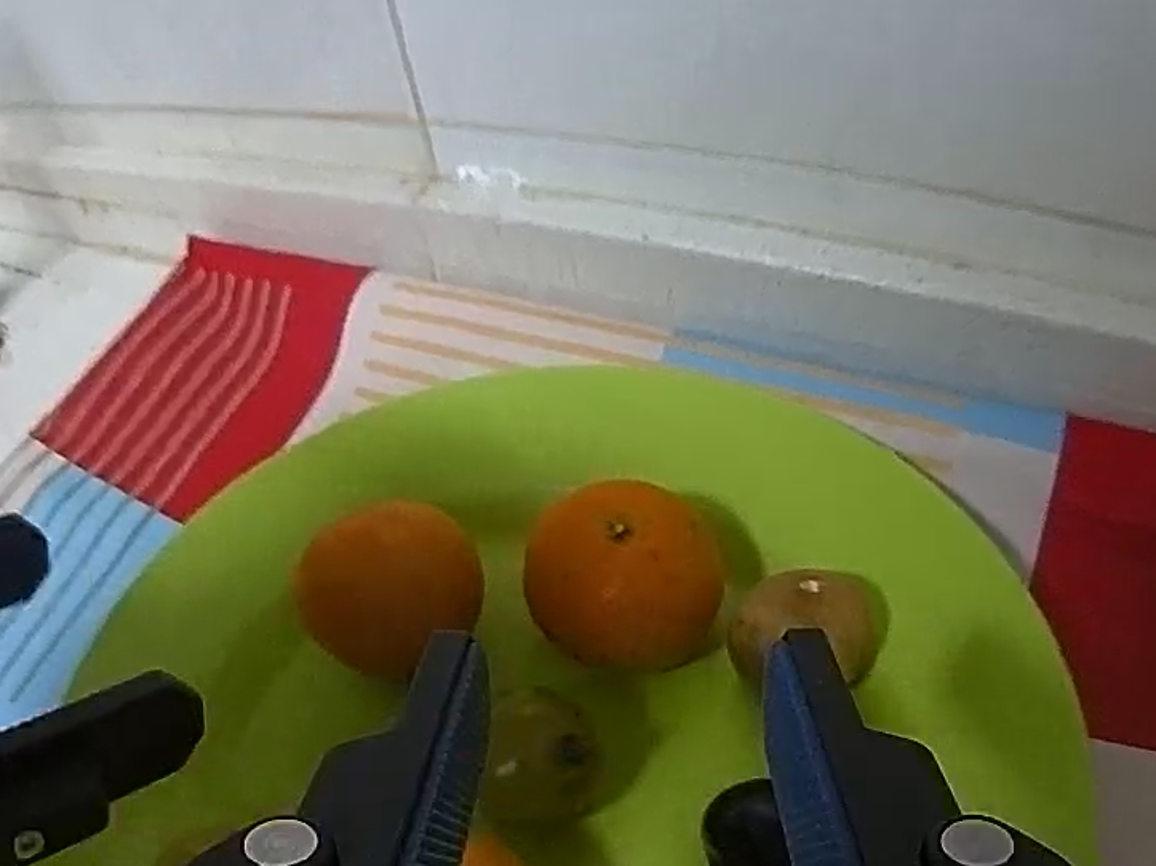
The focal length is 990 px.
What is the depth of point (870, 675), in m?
0.187
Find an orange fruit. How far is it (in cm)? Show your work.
Position in the image: (392, 574)
Edge pixels: (317, 641), (460, 527)
Size in the image = sqrt((460 - 317)^2 + (641 - 527)^2) = 183 px
Actual size: about 3.8 cm
Distance from the camera = focal length * actual size / size in the image = 990 * 3.8 / 183 = 20.6 cm
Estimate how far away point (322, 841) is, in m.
0.077
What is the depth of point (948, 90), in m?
0.200
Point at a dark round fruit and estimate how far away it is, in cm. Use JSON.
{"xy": [739, 826], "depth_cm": 15.5}
